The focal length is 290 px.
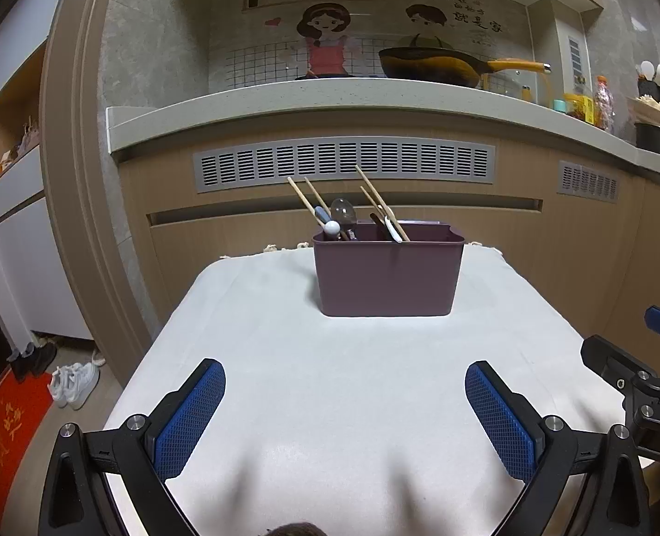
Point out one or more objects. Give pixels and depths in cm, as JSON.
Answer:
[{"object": "dark purple rectangular plastic caddy", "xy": [388, 277], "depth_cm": 34.0}, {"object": "white cloth-covered table", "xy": [343, 380], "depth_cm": 27.0}, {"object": "metal spoon", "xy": [343, 209], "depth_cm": 38.5}]

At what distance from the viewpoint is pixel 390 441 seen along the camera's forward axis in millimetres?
201

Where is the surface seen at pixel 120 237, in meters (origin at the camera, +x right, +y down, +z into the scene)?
(-0.459, -0.070, 0.499)

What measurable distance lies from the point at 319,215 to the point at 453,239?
18.4 cm

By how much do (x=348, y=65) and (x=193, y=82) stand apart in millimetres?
559

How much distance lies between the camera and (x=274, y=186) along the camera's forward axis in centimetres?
50.7

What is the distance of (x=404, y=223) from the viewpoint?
0.39 meters

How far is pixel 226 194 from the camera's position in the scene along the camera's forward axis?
0.51 metres

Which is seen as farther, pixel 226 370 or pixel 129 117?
pixel 129 117

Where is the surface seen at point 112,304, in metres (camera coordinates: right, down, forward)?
(-0.462, 0.073, 0.472)

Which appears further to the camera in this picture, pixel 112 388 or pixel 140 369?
pixel 112 388

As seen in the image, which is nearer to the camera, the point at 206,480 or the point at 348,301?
the point at 206,480

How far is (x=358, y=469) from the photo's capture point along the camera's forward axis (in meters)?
0.18

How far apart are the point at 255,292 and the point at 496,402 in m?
0.40

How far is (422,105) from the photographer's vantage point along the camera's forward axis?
16.49 inches

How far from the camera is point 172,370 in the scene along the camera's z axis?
28.1 cm

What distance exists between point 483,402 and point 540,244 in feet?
2.14

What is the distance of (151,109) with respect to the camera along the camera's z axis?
1.802 ft
